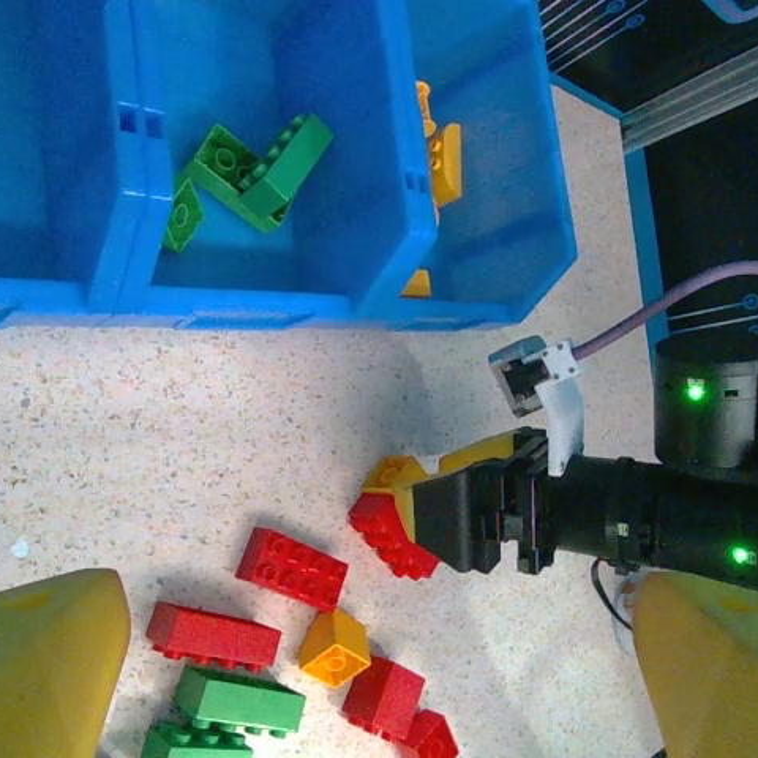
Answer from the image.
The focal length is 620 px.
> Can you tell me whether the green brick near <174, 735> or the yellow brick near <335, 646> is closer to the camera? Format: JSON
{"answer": "green brick"}
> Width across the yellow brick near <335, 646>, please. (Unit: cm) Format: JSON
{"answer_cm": 4.2}
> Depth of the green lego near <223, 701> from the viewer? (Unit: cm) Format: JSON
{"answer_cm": 31.6}
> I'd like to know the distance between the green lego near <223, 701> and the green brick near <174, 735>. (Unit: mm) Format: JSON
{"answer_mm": 27}
